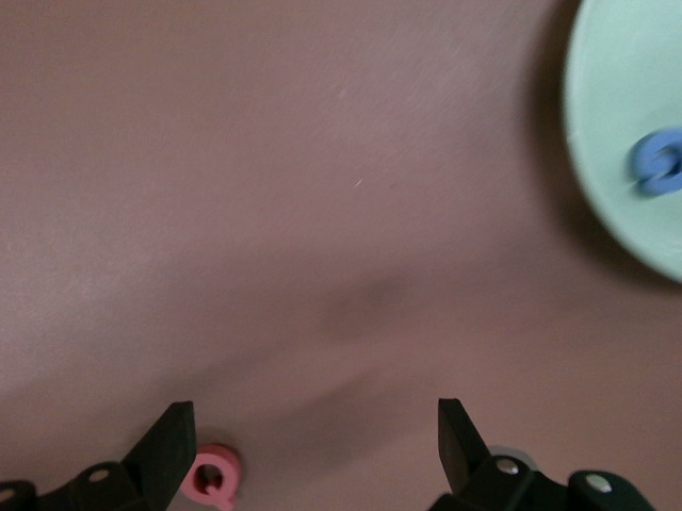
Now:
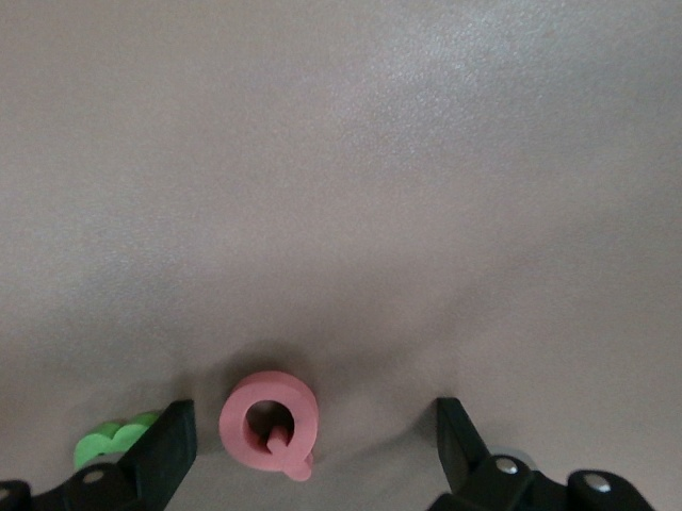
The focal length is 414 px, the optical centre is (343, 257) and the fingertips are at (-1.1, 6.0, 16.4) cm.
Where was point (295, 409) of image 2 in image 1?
[224, 470]
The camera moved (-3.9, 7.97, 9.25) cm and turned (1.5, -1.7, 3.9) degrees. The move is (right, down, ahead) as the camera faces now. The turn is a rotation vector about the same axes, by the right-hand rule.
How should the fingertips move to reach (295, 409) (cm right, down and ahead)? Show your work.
In image 1: (224, 470)
Lens distortion: small
With the camera's turn undone = (224, 470) rotated by (-1.5, 1.7, -3.9) degrees = (251, 489)
Shift in y = 489 − 409 = 80 px
Pixels from centre = 489 − 257 = 232 px
Depth = (focal length × move down − pixels from centre × move ahead) ÷ shift = (414 × 7.97 − 232 × 9.25) ÷ 80 = (3299.58 − 2146) ÷ 80 = 1153.58 ÷ 80 = 14.4 cm
Right of the camera = (x − centre x) × depth ÷ focal length = (295 − 343) × 14.4 ÷ 414 = -1.7 cm
Down from the camera = (y − centre y) × depth ÷ focal length = (409 − 257) × 14.4 ÷ 414 = 5.3 cm
From the fingertips = (right, down, depth) − fingertips = (-1.7, 5.3, 14.4) − (-1.1, 6.0, 16.4) = (-0.6, -0.7, -2.0) cm
Would the fingertips close on that exact spot? yes
